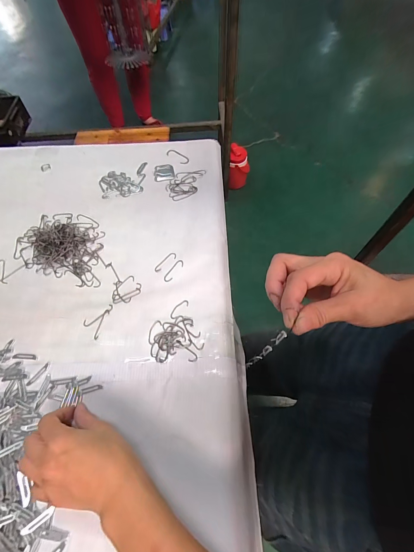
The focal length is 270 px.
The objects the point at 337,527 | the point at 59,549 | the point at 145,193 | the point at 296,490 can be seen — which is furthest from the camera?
the point at 145,193

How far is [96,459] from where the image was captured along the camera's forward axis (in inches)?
9.70

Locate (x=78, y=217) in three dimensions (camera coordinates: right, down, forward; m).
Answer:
(-0.215, -0.099, 0.458)

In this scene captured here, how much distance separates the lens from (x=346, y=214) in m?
1.548

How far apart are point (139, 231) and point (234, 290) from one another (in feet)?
2.524

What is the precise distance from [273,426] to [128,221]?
1.314 ft

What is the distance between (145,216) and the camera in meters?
0.469

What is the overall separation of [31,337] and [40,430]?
0.135 m

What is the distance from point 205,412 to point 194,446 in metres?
0.037

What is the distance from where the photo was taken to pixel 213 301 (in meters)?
0.394

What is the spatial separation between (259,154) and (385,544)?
1917mm

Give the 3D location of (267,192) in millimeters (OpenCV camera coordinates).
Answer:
(348, -485, 1577)

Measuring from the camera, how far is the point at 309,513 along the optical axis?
32.5 cm

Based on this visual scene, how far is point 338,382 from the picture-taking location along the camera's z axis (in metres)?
0.374

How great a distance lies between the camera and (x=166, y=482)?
0.286m

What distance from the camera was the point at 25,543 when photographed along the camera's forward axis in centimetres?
26.7

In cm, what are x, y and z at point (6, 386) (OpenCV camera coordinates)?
(-24.7, 13.6, 33.5)

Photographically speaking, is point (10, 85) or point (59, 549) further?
point (10, 85)

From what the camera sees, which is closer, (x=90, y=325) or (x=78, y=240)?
(x=90, y=325)

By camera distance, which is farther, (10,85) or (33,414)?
(10,85)

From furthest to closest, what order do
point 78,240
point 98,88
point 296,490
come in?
point 98,88 → point 78,240 → point 296,490

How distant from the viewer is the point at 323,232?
1.540 m
